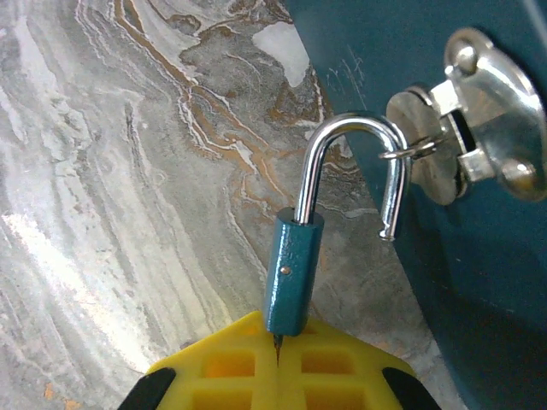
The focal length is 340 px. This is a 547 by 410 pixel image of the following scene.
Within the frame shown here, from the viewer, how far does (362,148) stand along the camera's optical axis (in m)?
0.096

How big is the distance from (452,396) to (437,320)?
27mm

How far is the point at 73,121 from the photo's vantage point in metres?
0.102

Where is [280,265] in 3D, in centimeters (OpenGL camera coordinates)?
(0.1, -1.3, -7.1)

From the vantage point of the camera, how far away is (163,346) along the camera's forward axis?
0.099 meters

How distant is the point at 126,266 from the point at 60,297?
0.072ft

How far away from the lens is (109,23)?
0.104m

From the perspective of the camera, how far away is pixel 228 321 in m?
0.100

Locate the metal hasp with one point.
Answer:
(479, 128)

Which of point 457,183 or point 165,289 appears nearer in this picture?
point 457,183

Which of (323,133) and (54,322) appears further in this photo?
(54,322)

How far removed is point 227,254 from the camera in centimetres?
10.1

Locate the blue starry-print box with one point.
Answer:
(479, 282)

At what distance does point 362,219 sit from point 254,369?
5.6 cm

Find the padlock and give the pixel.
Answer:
[292,273]

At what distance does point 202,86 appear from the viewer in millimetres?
104

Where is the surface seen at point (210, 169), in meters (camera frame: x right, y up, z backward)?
(-0.020, 0.011, -0.103)

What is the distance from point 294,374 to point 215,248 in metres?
0.048

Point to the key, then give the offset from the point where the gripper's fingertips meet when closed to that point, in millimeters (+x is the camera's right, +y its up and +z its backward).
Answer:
(277, 342), offset (-1, 5, 18)

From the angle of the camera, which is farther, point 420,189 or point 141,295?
point 141,295

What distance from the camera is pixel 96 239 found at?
0.329 ft
